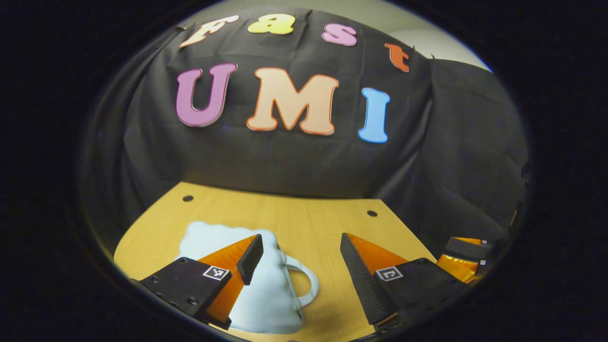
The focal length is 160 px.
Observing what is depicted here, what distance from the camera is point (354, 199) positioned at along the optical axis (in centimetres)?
75.9

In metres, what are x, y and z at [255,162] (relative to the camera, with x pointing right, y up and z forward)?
(-0.196, 0.056, 0.591)

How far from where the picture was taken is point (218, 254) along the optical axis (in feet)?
0.29

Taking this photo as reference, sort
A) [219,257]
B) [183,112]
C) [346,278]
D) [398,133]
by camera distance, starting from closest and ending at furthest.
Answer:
[219,257] → [346,278] → [183,112] → [398,133]

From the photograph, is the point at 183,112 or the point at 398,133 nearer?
the point at 183,112

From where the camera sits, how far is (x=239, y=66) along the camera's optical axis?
0.39 meters

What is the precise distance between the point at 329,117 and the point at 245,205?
0.53m

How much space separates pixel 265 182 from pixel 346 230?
0.40m

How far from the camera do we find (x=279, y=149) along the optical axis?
58.2 centimetres

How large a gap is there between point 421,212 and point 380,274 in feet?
3.05

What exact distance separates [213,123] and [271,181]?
0.37 meters

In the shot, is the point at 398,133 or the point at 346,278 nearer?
the point at 346,278

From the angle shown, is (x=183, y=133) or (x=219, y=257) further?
(x=183, y=133)

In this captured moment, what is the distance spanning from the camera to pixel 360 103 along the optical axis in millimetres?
542

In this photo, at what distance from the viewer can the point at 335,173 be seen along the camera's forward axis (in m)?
0.68

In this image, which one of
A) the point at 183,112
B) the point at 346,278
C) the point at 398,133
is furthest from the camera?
the point at 398,133

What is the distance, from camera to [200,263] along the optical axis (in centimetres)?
6.4

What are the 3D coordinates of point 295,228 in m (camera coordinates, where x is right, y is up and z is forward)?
(-0.032, -0.215, 0.503)

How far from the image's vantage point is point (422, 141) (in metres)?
0.63

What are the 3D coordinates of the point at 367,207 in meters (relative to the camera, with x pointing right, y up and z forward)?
(0.317, -0.186, 0.694)

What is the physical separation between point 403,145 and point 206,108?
0.92 meters

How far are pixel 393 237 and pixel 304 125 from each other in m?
0.62

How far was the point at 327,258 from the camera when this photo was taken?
38.7 centimetres
